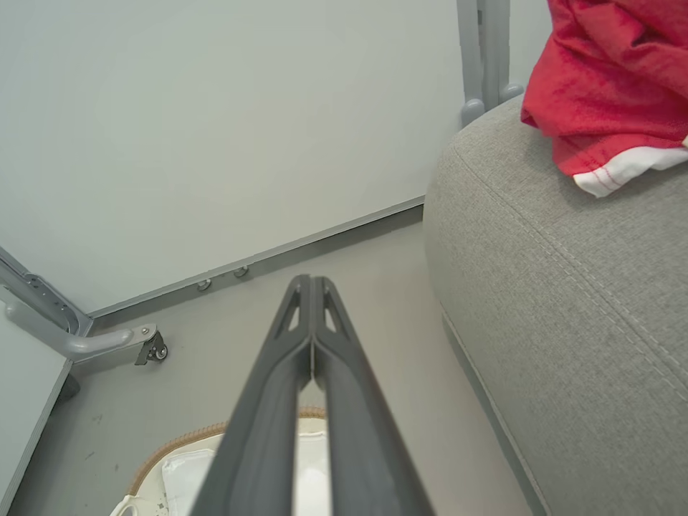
Is the spot at (441, 72) nearer the camera than the spot at (54, 319), or is it the reverse?
the spot at (441, 72)
Between the spot at (603, 405) and the spot at (19, 217), which is further from where the shot was taken?
the spot at (19, 217)
Estimate depth: the spot at (674, 452).
~17.7 centimeters
Estimate depth: the spot at (289, 221).
~73.3 centimeters
Guess how far the spot at (419, 336) is from the lens.
~60.4 centimeters
How far is the spot at (441, 72) to the spot at (289, 221)?
~38.1 centimeters
